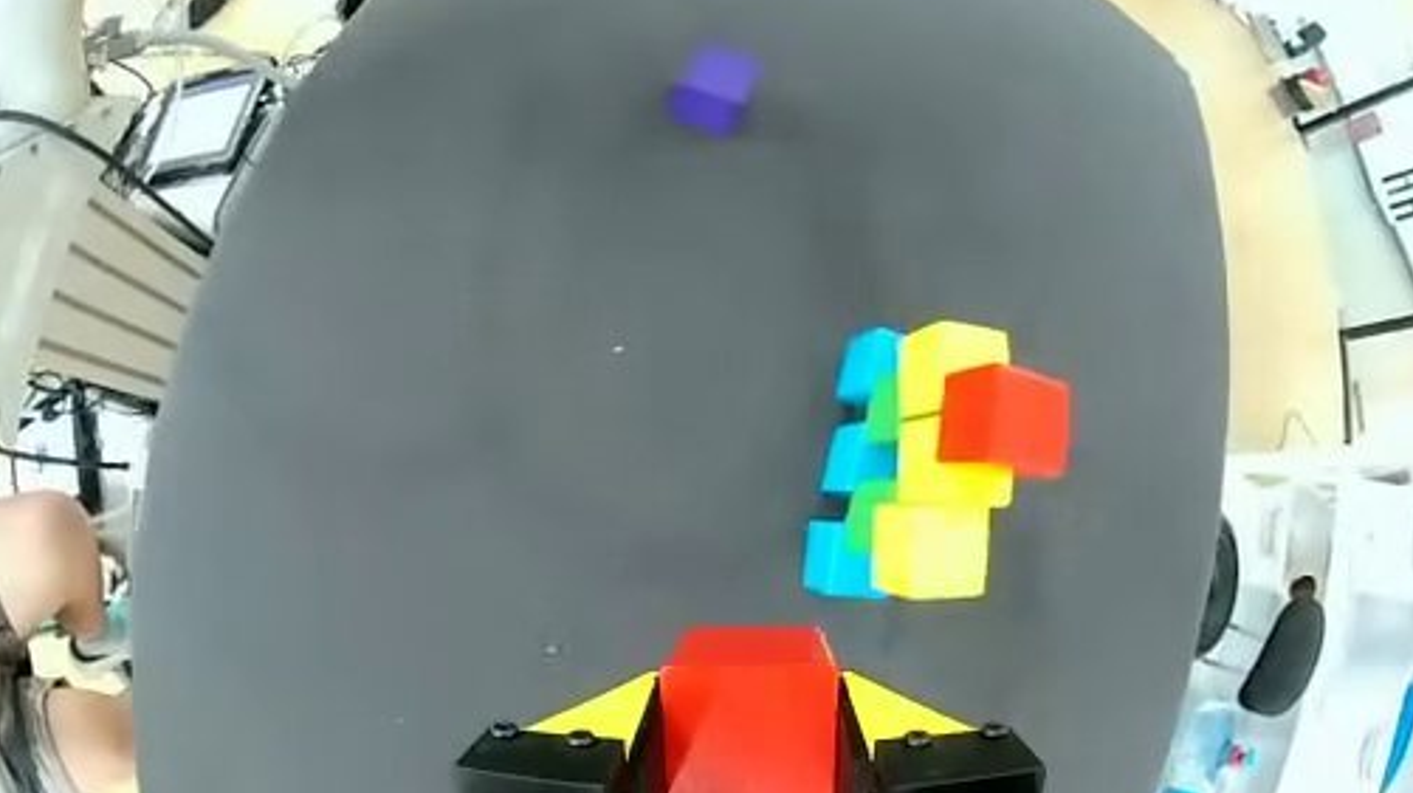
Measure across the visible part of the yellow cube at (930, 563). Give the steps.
Real span ≈ 2.9 cm
Edge pixels: (930, 506), (930, 596)
Span in pixels = 596 - 506 = 90 px
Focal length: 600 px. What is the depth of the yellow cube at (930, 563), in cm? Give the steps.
Distance = focal length · real span / span in pixels = 600 · 2.9 / 90 = 19.3 cm
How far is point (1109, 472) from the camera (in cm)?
32.0
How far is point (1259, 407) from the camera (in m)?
1.546
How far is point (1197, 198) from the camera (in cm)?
37.8
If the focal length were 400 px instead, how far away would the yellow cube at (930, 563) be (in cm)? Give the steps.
Distance = focal length · real span / span in pixels = 400 · 2.9 / 90 = 12.9 cm
